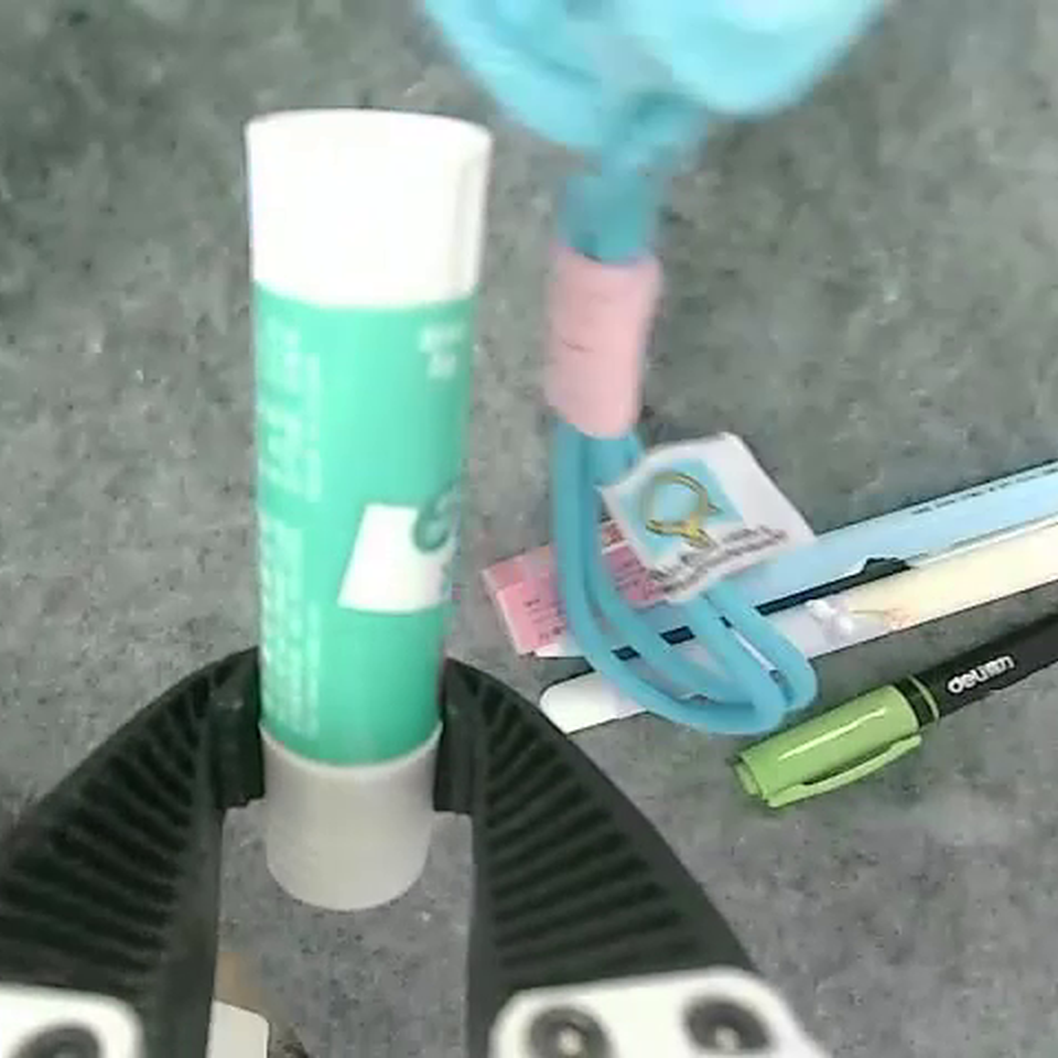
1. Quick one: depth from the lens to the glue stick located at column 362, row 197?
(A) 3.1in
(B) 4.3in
A
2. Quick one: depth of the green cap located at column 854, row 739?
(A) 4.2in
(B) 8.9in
B
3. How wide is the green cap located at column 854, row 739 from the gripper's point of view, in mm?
16mm.
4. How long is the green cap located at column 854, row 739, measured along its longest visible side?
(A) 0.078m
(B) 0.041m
B
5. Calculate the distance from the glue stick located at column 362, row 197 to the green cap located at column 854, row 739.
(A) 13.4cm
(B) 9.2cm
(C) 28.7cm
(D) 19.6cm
D
